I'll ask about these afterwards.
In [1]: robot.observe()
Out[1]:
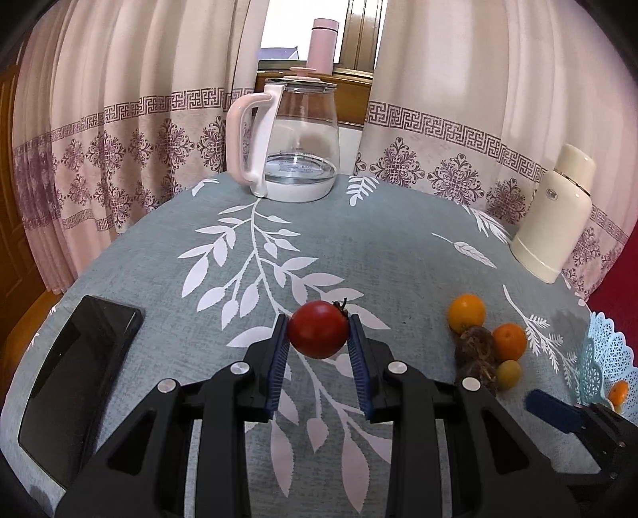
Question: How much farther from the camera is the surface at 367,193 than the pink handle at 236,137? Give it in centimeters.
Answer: ~15.0 centimeters

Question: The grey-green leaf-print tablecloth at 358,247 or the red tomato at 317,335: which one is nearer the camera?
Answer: the red tomato

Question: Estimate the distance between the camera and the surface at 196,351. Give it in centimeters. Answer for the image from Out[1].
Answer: ~15.1 centimeters

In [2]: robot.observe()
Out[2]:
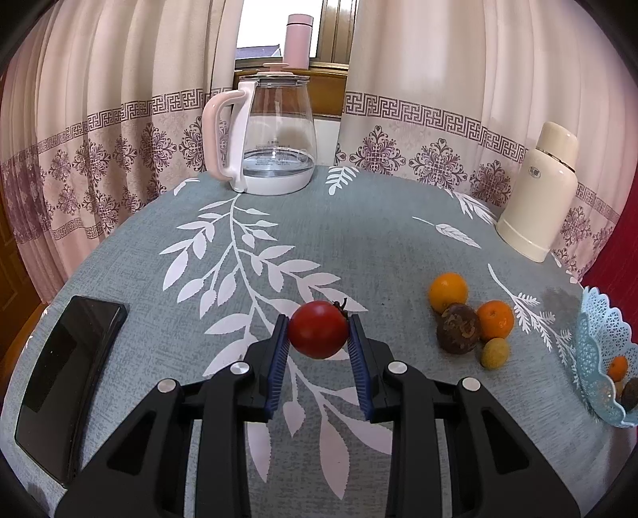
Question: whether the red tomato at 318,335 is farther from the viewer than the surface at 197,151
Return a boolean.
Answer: false

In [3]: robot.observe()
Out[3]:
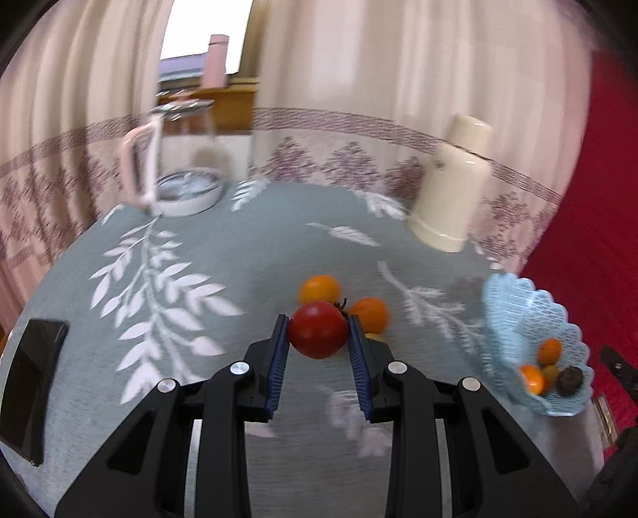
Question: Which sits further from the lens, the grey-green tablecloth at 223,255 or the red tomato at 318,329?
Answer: the grey-green tablecloth

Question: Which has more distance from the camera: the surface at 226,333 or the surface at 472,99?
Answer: the surface at 472,99

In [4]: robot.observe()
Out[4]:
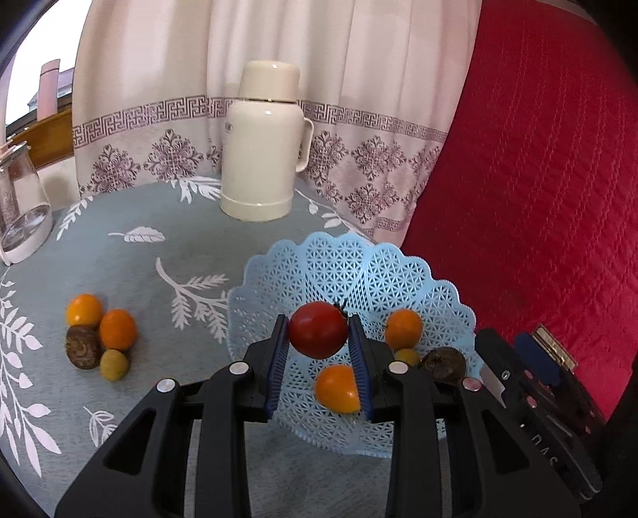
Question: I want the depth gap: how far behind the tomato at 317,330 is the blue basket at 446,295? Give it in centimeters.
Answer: ~11.6 centimeters

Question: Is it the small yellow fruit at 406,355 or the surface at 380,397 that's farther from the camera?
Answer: the small yellow fruit at 406,355

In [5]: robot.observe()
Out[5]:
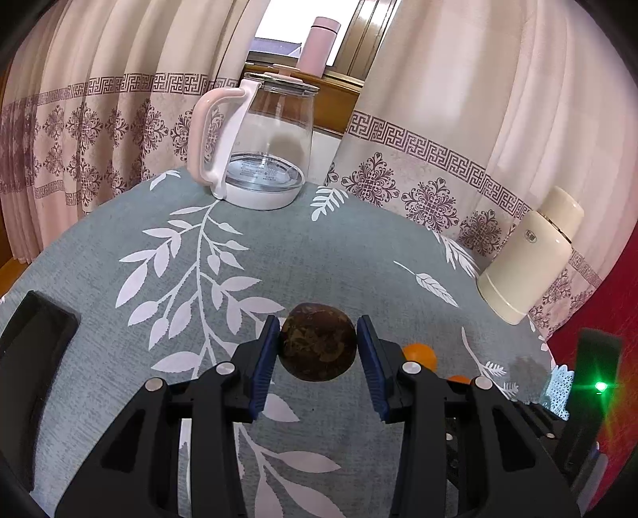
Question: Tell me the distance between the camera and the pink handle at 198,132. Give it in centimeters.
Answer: ~23.0 centimeters

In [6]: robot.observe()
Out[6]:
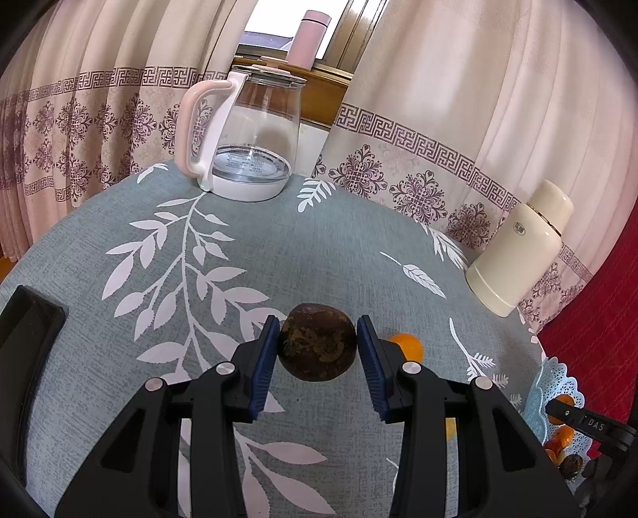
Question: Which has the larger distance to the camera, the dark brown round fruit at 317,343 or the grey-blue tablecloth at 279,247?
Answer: the grey-blue tablecloth

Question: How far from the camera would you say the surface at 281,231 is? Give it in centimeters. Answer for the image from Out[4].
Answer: ~35.0 centimeters

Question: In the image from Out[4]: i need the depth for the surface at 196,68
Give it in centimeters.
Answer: ~34.4 centimeters

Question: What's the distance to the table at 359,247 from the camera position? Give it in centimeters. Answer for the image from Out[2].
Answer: ~26.6 centimeters

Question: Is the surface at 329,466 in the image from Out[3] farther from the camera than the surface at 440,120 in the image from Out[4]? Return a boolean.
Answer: false

